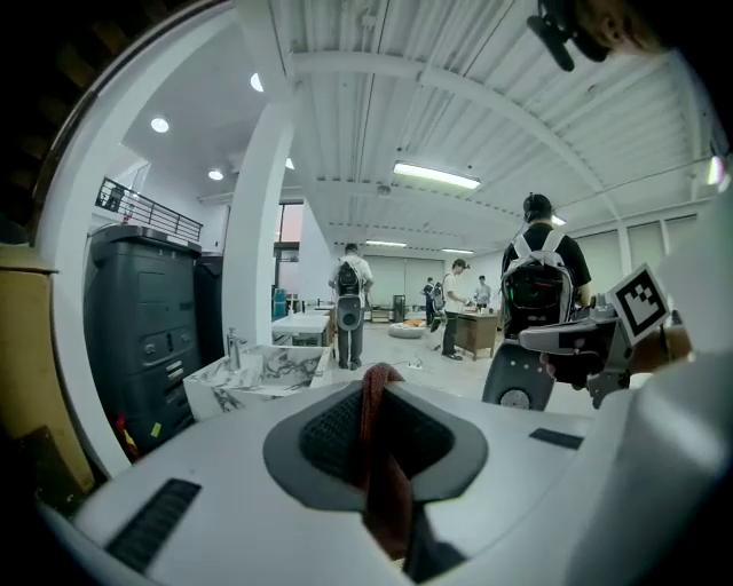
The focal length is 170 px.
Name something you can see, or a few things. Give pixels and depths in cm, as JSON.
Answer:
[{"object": "cloth", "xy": [376, 446], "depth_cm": 8.7}]

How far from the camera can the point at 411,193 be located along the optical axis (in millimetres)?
2711

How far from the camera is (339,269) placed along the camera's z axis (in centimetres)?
218.0

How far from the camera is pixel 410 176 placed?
2391mm

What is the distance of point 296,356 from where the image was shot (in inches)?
31.65

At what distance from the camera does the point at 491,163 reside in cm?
176.5

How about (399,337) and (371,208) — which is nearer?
(371,208)

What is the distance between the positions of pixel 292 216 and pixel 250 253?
5.73m

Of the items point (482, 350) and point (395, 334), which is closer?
point (482, 350)

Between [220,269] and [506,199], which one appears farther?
[506,199]

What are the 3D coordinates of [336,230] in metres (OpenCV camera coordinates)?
(-0.975, -1.807, 4.687)

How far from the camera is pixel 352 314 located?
2215mm

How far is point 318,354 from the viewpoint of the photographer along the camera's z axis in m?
0.82

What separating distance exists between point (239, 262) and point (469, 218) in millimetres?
4323

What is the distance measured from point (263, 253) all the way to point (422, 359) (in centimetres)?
267.2

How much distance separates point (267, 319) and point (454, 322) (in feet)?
9.23

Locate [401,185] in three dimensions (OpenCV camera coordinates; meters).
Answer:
(0.525, -1.856, 2.657)

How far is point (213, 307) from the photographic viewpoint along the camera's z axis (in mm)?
925
